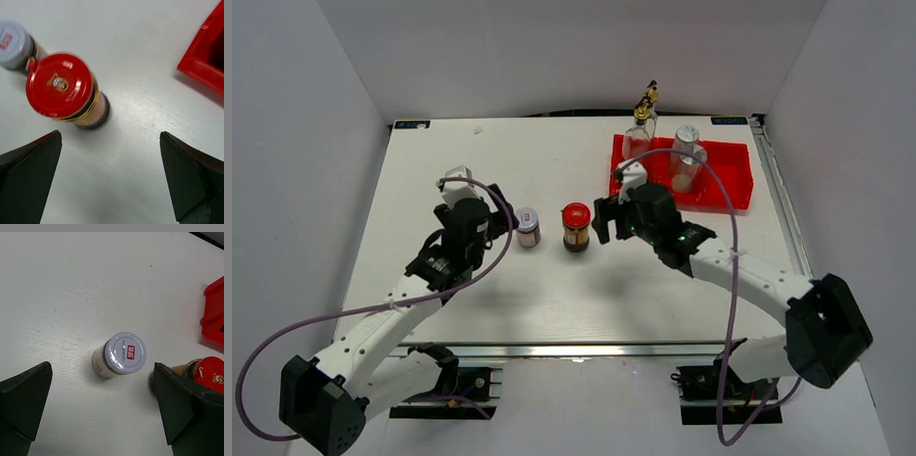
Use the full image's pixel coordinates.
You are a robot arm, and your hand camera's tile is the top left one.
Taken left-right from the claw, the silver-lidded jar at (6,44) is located 0.13 m left.
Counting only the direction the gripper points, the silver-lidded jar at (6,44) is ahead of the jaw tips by 0.13 m.
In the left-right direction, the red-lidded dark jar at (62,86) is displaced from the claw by 0.04 m left.
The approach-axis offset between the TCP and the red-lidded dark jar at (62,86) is 0.04 m.
